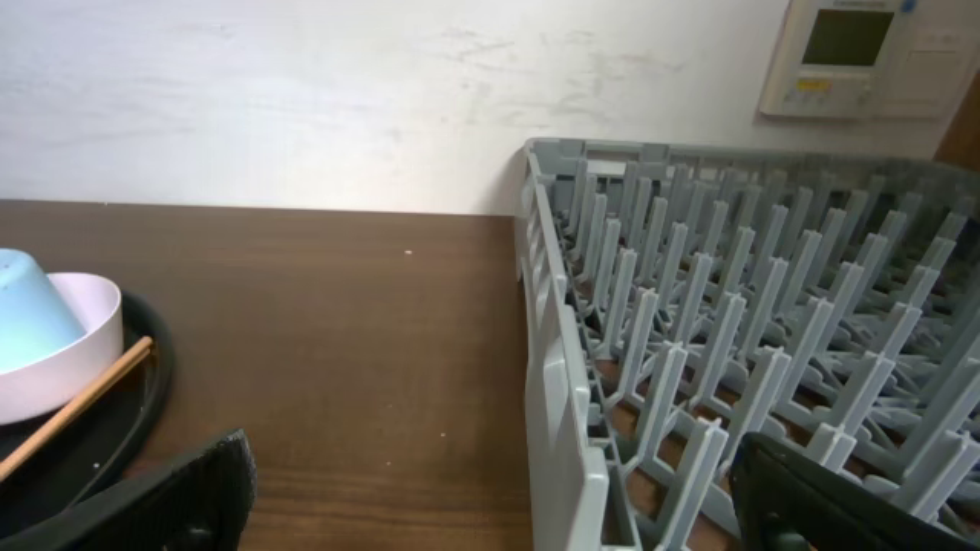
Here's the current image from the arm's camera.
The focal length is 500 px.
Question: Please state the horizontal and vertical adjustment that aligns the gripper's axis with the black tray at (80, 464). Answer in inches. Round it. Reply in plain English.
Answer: The alignment correction needed for the black tray at (80, 464) in the gripper's frame is 9 inches to the left and 6 inches down.

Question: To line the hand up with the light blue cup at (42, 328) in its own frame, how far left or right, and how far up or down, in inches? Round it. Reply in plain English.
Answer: To center the light blue cup at (42, 328) on the tool axis, the gripper moves 11 inches to the left and 3 inches down.

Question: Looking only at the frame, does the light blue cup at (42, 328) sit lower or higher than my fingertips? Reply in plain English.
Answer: In the frame, the light blue cup at (42, 328) appears higher than the fingertips.

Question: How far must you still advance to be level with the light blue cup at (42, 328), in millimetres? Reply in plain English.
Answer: The approach depth from the fingertips to the light blue cup at (42, 328) is about 190 millimetres.

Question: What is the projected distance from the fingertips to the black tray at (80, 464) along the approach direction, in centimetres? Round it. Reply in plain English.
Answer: The forward offset of the black tray at (80, 464) from the gripper's fingertips along the approach axis is 14 centimetres.

